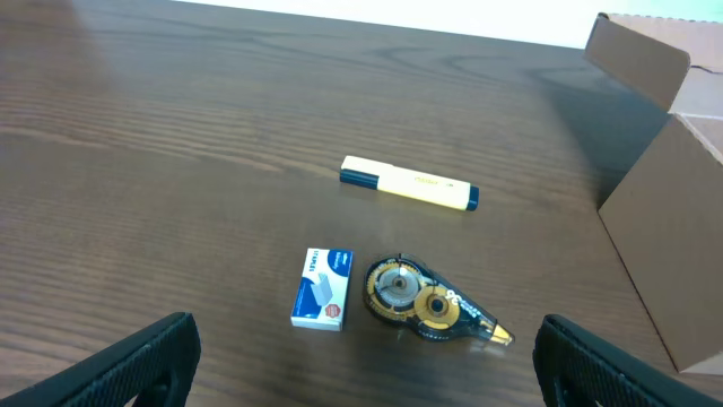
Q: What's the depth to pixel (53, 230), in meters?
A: 0.265 meters
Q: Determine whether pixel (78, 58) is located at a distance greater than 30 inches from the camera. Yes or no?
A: no
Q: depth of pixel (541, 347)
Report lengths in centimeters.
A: 9.3 centimeters
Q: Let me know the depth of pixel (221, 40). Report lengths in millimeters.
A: 489 millimeters
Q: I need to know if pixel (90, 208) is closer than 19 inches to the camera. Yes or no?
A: yes
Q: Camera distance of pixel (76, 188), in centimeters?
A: 29.4 centimeters
